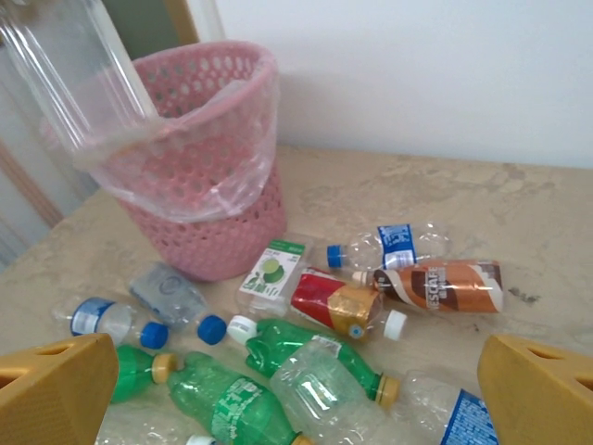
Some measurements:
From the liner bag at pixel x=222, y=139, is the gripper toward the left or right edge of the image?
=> right
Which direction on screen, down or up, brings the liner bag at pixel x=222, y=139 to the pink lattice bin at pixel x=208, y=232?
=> down
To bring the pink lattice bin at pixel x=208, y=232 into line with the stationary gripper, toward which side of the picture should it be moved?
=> right
